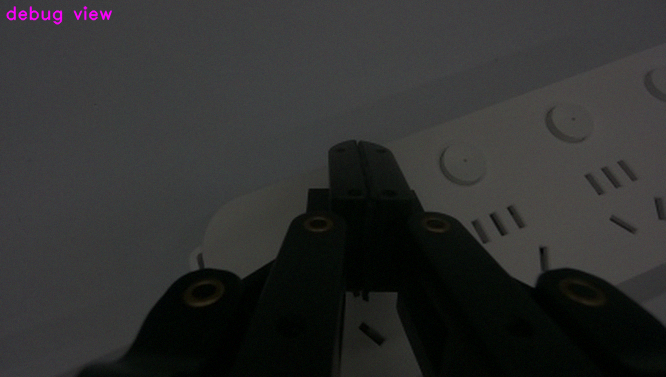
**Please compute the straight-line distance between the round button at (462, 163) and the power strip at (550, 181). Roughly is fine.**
The Euclidean distance from the round button at (462, 163) to the power strip at (550, 181) measures 0.03 metres.

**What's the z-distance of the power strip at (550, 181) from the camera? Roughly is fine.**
From the viewpoint of this photo, the power strip at (550, 181) is 0.11 metres away.

